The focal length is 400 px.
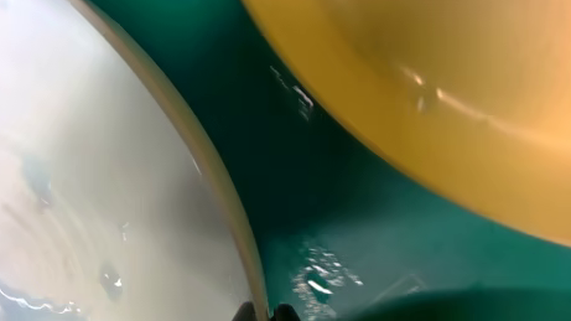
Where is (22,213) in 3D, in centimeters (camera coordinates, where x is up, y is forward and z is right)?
(-1.6, 11.3, -7.7)

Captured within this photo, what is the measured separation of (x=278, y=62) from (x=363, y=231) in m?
0.05

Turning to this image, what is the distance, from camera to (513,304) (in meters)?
0.11

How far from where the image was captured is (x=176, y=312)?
108 millimetres

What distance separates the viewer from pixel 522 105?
93 mm

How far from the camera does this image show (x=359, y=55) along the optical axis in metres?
0.10

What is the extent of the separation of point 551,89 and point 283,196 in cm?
6.7

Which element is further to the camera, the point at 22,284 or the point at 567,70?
the point at 22,284

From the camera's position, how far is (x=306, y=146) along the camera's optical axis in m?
0.10

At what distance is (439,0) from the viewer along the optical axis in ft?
0.29

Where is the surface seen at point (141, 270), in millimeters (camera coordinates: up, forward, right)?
(-31, 109, -40)

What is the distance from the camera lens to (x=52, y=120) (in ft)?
0.34

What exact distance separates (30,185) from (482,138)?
120 millimetres

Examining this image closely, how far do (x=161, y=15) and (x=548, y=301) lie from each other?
0.12m

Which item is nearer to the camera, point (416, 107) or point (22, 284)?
point (416, 107)

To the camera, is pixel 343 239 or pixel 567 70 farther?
pixel 343 239

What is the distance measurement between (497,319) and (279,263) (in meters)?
0.06

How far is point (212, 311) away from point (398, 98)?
72 millimetres

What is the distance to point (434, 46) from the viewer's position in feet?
0.30

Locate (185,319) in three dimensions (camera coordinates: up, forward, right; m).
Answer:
(-0.044, 0.108, -0.028)

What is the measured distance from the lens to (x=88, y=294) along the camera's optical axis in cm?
11.4
